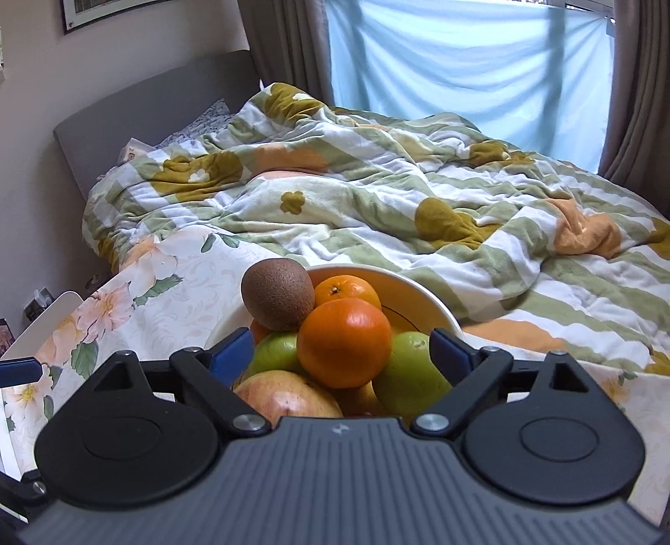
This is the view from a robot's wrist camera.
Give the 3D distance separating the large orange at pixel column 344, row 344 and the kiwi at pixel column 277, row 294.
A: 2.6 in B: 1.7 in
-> A: 2.6 in
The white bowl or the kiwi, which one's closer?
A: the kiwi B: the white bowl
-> A: the kiwi
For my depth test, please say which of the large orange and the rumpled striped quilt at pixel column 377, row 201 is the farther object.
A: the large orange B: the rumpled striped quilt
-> B: the rumpled striped quilt
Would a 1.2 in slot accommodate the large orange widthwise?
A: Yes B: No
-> B: No
